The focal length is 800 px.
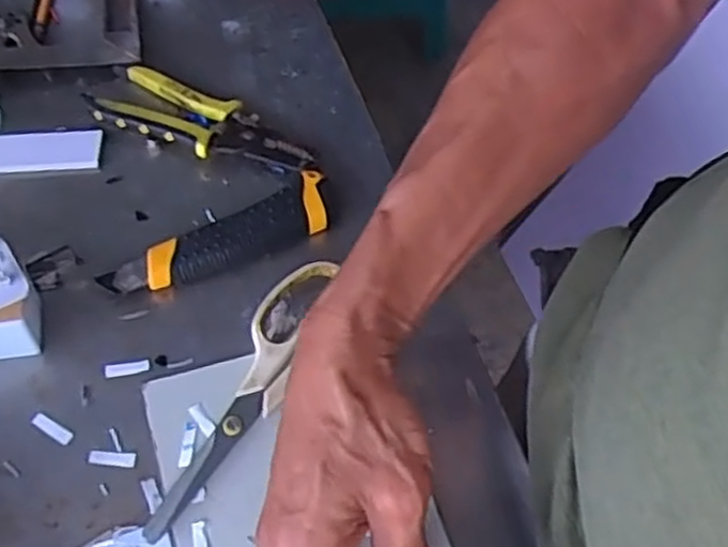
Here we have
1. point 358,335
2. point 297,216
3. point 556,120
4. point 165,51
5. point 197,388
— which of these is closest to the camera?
point 358,335

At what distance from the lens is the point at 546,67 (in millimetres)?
341

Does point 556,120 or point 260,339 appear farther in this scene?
point 260,339

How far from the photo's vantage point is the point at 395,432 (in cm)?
30.5

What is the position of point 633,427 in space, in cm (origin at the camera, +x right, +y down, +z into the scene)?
(9.4, 5.4, 28.1)

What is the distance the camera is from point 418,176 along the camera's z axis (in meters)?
0.330

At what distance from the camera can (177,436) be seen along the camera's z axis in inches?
17.99

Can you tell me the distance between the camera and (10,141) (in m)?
0.552

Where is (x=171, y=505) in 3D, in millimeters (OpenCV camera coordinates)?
(-103, 124, 431)

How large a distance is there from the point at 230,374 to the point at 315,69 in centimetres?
26.2

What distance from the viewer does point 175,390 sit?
470mm

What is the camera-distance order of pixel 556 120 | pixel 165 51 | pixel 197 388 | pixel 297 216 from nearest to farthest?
pixel 556 120 → pixel 197 388 → pixel 297 216 → pixel 165 51

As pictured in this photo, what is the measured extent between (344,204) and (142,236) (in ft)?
0.448

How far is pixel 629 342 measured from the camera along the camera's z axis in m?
0.300

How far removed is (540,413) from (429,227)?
0.417 ft

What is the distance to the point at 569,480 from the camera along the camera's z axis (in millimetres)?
362

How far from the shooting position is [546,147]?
35.0 cm

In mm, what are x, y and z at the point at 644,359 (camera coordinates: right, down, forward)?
(100, 30, 284)

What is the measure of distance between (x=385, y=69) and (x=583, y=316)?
4.338 feet

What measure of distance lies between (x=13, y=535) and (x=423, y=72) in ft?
4.723

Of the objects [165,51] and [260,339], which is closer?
[260,339]

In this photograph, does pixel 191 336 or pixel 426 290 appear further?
pixel 191 336

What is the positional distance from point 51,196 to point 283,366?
207mm
